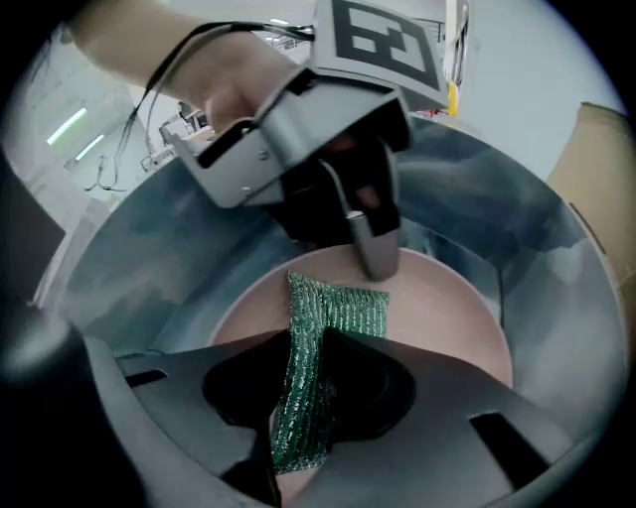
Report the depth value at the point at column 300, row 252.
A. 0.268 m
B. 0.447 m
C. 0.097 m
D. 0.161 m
D
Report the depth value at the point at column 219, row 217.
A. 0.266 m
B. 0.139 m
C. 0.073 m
B
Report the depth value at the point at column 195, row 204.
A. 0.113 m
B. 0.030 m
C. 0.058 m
A
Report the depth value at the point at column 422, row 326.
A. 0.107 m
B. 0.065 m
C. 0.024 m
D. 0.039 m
A
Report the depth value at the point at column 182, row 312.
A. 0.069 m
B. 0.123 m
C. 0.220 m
B
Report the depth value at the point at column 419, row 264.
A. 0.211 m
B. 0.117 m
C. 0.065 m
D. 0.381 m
B
